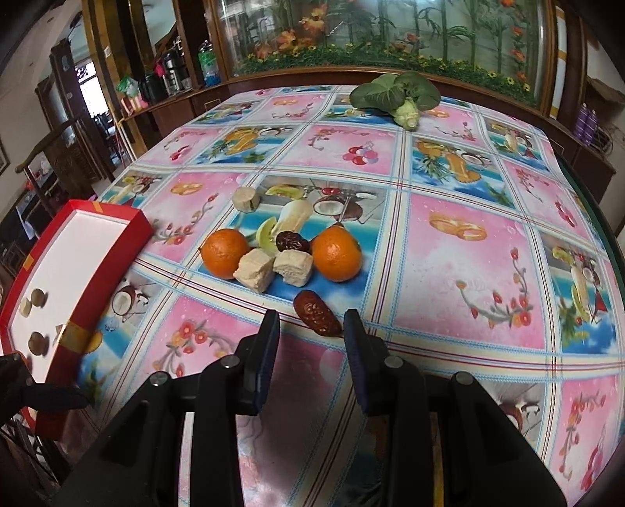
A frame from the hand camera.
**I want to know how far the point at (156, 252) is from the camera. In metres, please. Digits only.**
0.189

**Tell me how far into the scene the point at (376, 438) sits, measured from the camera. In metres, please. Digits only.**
0.090

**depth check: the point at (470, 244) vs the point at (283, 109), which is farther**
point at (283, 109)

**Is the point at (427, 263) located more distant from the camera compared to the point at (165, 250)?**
No

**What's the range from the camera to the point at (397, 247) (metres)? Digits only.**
0.163

